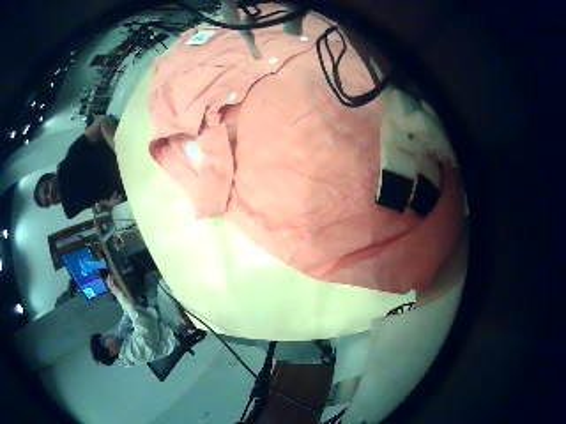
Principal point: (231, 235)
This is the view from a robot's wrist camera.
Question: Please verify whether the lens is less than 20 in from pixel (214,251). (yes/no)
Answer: Yes

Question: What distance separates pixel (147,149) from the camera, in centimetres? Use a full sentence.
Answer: From where the picture was taken, pixel (147,149) is about 22.1 cm away.

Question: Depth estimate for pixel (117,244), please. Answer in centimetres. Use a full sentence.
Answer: The distance from the camera to pixel (117,244) is 212.1 cm.

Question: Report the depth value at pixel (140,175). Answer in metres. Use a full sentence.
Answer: The distance from the camera to pixel (140,175) is 0.261 m.

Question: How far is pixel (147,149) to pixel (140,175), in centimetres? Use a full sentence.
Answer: As the crow flies, pixel (147,149) to pixel (140,175) is 6.9 cm.

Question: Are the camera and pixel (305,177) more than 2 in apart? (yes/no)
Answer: Yes

